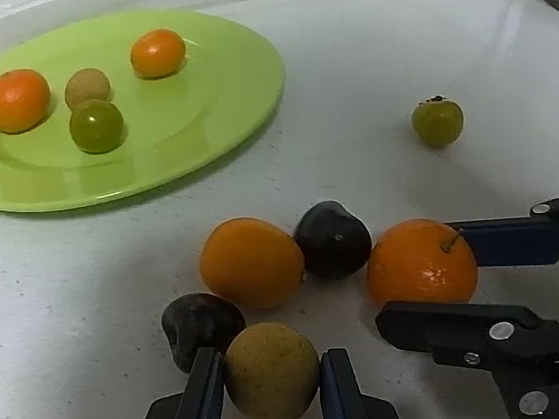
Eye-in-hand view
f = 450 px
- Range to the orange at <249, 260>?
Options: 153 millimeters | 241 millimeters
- 153 millimeters
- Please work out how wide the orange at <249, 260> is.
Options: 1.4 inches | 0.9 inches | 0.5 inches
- 1.4 inches
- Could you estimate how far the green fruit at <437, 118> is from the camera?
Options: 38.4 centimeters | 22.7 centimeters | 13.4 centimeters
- 22.7 centimeters
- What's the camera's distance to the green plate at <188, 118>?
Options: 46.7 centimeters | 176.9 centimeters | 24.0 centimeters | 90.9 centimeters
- 24.0 centimeters
